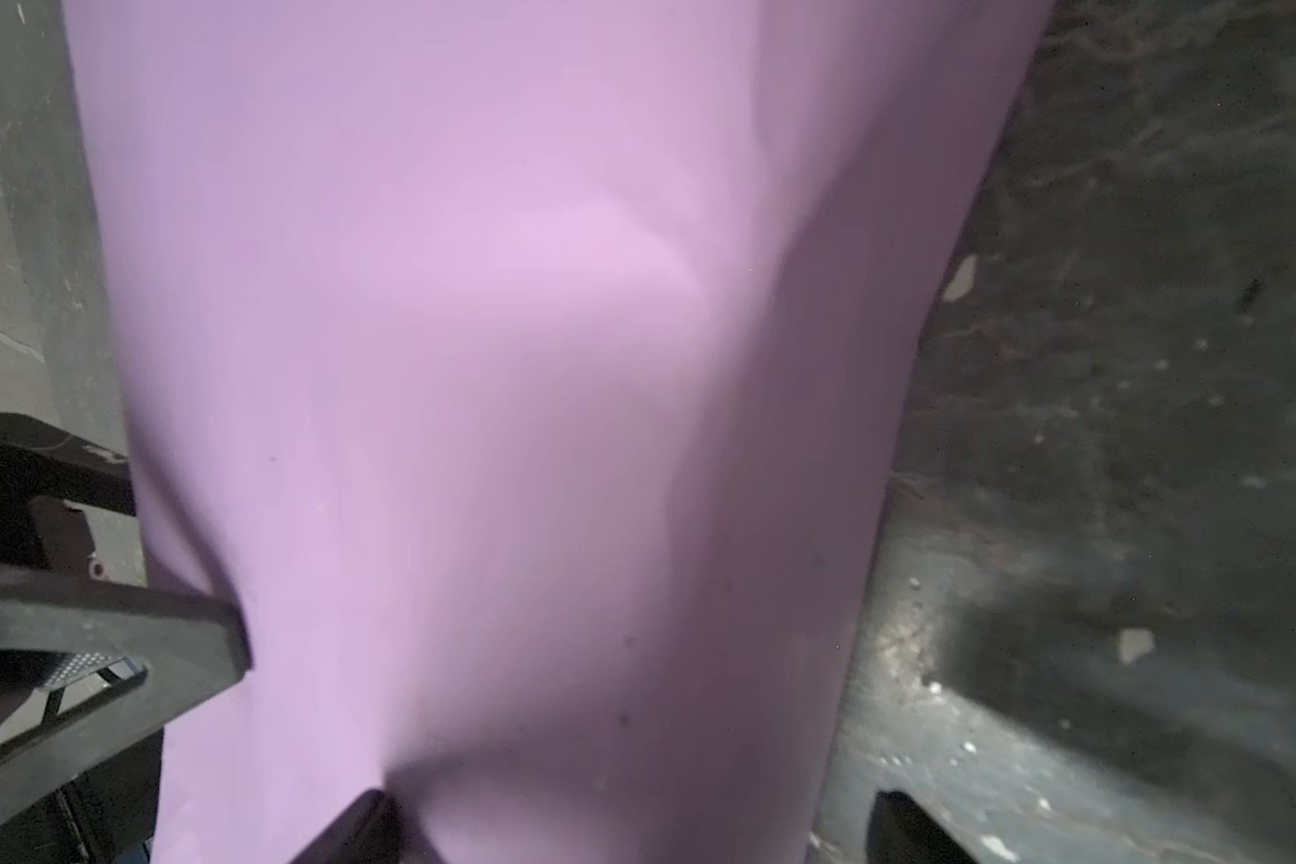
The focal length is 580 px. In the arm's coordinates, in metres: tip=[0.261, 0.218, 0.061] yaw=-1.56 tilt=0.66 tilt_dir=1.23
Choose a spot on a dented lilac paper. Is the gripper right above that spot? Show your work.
Dented lilac paper: at (526, 231)
Going straight down, the gripper lands at: (766, 665)
Offset right in the picture ~ 0.004 m
Offset up in the picture ~ 0.080 m
Picture right, in the arm's axes = (cos(yaw), sin(yaw)) = (cos(-1.56), sin(-1.56)) = (0.011, -1.000)
Picture up, in the arm's axes = (-sin(yaw), cos(yaw)) = (1.000, 0.011)
Move = offset right * picture right + offset up * picture up = 0.004 * (0.011, -1.000) + 0.080 * (1.000, 0.011) = (0.080, -0.003) m
Goal = tip + move = (0.261, 0.218) + (0.080, -0.003) = (0.341, 0.215) m
Length of the move = sqrt(0.080**2 + (-0.003)**2) = 0.080 m
Lined up (within 0.02 m)? 0.080 >= 0.02, so no
